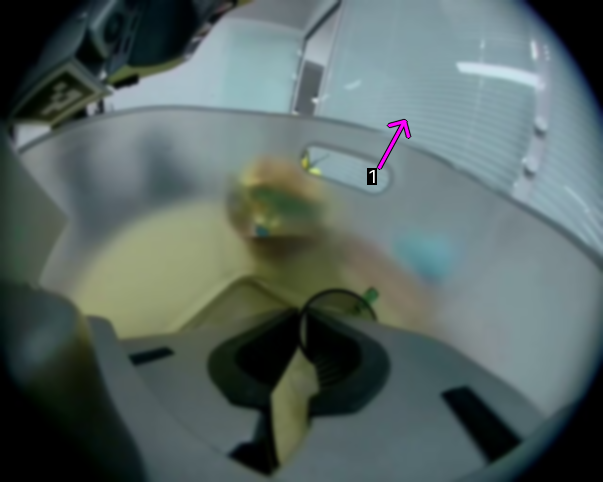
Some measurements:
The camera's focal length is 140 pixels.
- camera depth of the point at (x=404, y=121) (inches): 13.1
